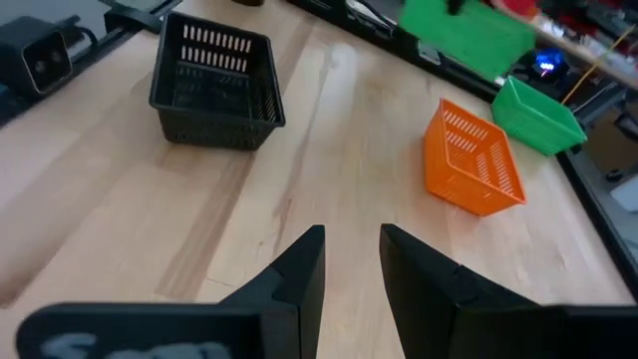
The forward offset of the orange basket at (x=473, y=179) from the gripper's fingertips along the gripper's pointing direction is 243 mm.
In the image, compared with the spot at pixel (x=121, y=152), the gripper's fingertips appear lower.
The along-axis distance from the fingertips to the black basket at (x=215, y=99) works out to 267 mm.
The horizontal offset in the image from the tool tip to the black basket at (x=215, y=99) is 125 mm to the left.
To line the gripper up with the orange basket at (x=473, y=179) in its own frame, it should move 159 mm to the right and 67 mm down.
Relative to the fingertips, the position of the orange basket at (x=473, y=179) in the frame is higher.
